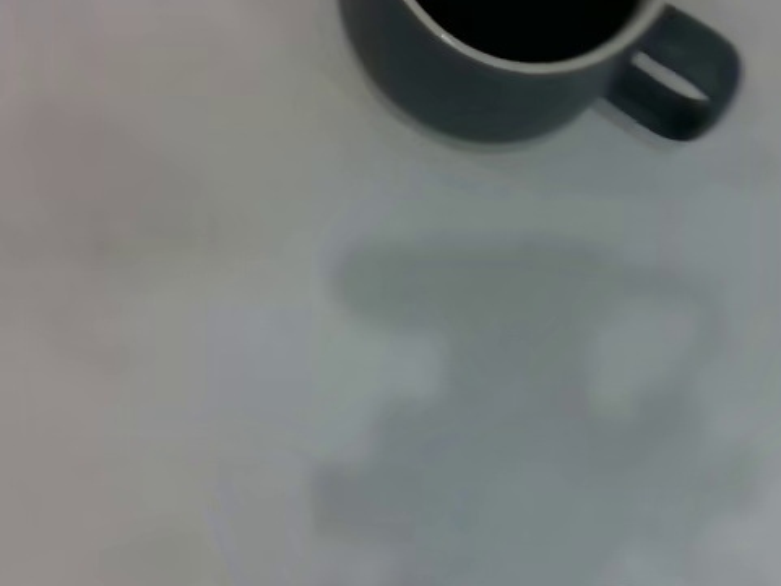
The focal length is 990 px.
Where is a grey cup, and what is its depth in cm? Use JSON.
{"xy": [504, 72], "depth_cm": 25.6}
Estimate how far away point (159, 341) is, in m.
0.327
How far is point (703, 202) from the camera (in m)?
0.363
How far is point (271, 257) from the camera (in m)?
0.332
